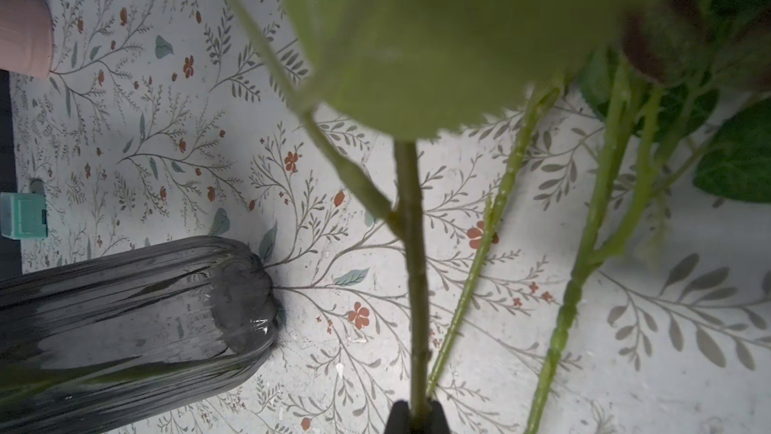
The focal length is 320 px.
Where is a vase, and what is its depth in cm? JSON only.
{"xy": [129, 315], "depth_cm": 15.9}
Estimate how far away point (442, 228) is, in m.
0.16
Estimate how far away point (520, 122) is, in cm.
14.2
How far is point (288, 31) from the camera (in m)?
0.21
